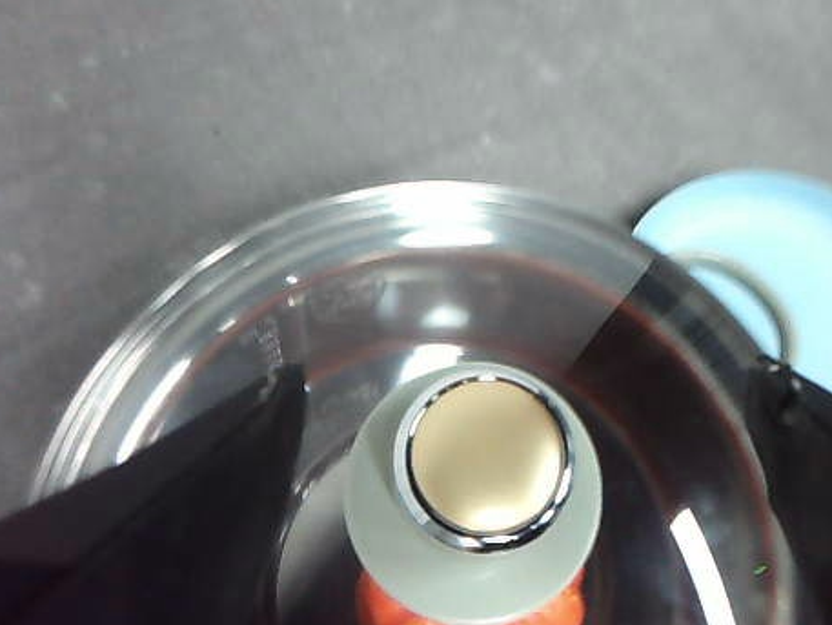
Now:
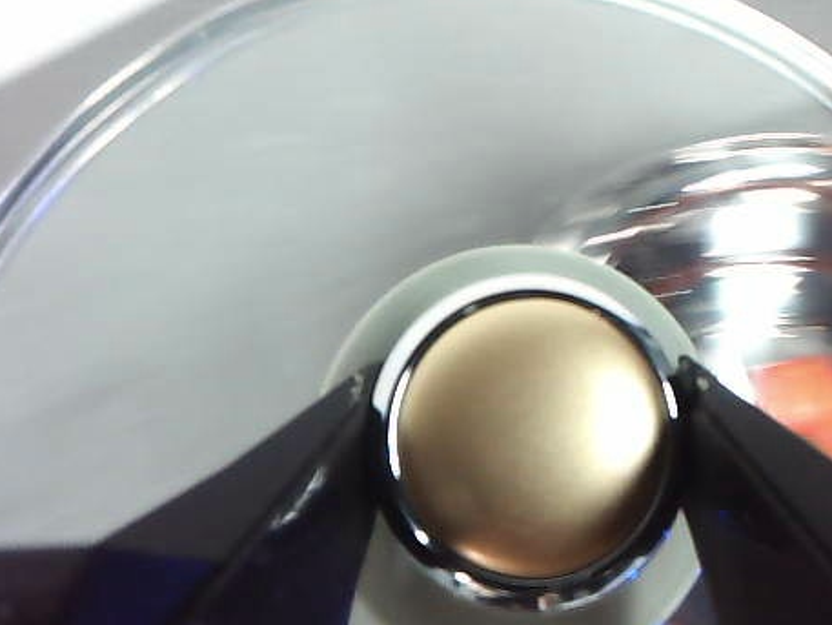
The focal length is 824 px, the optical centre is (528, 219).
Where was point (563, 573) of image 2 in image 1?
moved
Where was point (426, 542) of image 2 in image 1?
moved
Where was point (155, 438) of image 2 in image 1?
out of view
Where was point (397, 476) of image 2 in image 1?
moved
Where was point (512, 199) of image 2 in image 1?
[119, 254]
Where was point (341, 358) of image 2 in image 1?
moved
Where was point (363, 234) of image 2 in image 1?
out of view
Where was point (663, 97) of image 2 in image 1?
[320, 142]
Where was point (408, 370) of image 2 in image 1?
moved
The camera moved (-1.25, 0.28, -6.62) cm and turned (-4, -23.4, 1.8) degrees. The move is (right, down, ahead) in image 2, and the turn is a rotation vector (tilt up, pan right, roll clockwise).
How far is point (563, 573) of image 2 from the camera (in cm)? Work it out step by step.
In image 1: it moved, so can't triangulate
Depth by eye ~ 10.2 cm
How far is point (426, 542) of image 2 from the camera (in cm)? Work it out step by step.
In image 1: it moved, so can't triangulate
Depth by eye ~ 10.5 cm
